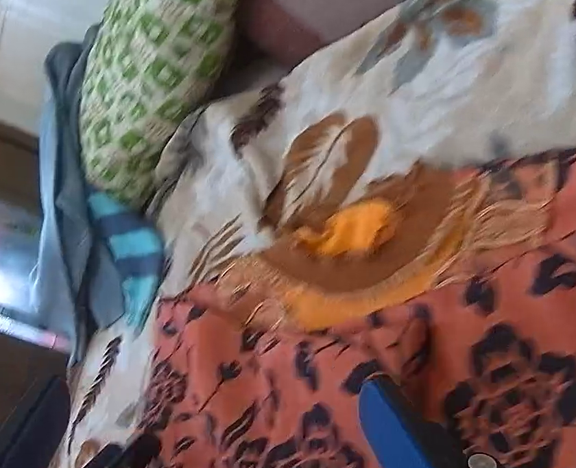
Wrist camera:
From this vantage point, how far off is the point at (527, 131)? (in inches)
9.0 in

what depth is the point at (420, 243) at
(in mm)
253 mm

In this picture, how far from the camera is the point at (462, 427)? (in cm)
18.1 cm

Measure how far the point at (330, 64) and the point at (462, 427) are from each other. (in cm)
35.4 cm

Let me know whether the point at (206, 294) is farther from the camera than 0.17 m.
yes

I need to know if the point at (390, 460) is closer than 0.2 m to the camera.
yes

